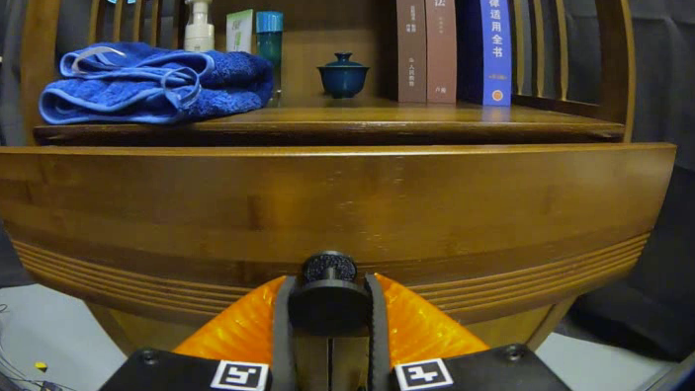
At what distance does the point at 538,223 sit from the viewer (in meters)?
0.166

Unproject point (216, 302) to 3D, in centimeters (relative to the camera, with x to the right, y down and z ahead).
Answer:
(-7.4, 7.4, 16.8)

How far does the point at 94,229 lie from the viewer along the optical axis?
15.1cm

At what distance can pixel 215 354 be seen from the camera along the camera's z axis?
3.26 inches

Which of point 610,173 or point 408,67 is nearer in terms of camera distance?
point 610,173

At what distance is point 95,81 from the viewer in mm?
180

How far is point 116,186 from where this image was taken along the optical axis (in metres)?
0.141

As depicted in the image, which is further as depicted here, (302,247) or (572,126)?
(572,126)

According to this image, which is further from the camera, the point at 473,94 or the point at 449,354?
the point at 473,94

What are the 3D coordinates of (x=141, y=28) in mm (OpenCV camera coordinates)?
(-286, -254, 321)

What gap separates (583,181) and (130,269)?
0.280 meters

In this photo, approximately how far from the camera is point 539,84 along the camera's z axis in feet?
1.099

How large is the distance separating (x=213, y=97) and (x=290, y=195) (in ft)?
0.389

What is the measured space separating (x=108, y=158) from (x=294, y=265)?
0.118 metres

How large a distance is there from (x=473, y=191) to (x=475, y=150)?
0.076ft

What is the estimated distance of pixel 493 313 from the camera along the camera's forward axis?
0.594ft

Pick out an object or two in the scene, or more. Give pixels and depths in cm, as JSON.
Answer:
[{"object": "dark teal lidded cup", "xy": [344, 75], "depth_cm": 40.1}, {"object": "folded blue towel", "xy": [153, 84], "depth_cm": 18.3}, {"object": "white pump bottle", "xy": [199, 23], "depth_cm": 35.9}, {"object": "countertop", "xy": [386, 123], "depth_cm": 19.0}, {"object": "round black knob", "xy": [328, 294], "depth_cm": 12.3}]

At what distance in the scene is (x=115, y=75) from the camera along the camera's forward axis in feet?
0.590
